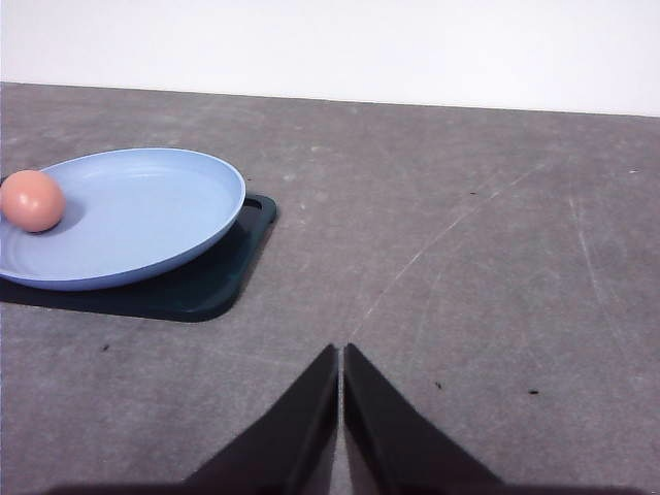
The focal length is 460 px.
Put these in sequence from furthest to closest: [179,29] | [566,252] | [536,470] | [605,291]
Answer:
[179,29] > [566,252] > [605,291] > [536,470]

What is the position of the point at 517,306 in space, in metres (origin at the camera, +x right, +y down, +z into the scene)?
(0.124, 0.042, 0.324)

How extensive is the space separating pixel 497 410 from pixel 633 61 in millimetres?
614

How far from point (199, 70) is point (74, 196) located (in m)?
0.37

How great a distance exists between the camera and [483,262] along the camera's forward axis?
1.206 feet

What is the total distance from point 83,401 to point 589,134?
2.108ft

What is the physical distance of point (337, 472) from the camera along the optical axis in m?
0.22

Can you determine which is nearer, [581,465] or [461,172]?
[581,465]

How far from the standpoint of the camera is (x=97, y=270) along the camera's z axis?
0.33m

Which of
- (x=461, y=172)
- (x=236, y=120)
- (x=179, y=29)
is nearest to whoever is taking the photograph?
(x=461, y=172)

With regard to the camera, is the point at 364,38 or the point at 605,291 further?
the point at 364,38

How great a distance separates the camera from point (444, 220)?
420mm

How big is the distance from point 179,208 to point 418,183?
23.6 cm

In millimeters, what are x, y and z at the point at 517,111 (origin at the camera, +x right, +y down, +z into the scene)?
(265, -200, 696)

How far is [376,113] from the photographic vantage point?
2.174 ft

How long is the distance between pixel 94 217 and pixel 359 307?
0.774 ft

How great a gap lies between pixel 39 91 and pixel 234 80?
0.946 feet

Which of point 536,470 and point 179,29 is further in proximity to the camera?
point 179,29

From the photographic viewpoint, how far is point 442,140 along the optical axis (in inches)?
23.04

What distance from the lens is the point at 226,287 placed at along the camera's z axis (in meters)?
0.32

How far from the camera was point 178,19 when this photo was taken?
26.25 inches

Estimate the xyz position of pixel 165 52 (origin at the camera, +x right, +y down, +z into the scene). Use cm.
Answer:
(-25.6, -28.7, 69.3)

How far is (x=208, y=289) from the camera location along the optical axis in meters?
0.32
